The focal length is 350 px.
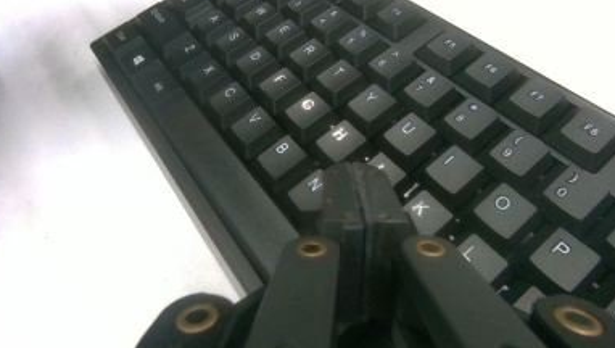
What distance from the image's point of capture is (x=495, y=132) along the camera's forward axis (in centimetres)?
11.3

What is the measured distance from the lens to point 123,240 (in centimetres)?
13.7

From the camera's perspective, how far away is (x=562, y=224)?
0.316 ft

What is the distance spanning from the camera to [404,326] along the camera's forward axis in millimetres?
69

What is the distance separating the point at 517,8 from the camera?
0.17 m

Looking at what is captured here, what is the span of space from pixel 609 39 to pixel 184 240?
202 mm

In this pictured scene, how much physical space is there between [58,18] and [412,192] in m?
0.24

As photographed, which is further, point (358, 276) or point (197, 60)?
point (197, 60)

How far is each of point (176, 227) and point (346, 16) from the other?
0.366 ft

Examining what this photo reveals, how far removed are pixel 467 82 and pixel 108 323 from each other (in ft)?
0.50

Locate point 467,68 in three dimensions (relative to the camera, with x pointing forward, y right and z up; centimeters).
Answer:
(12.4, 5.8, 3.8)

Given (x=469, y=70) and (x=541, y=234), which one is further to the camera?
(x=469, y=70)

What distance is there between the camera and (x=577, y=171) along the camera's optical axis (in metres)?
0.10

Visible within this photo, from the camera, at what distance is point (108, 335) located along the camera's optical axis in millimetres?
121

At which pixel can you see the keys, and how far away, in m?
[342, 136], 0.120 m

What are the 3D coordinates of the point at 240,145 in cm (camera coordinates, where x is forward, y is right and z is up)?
(12.7, -2.4, 1.0)

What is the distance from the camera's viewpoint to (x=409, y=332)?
0.07 m

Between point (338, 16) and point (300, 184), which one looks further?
point (338, 16)
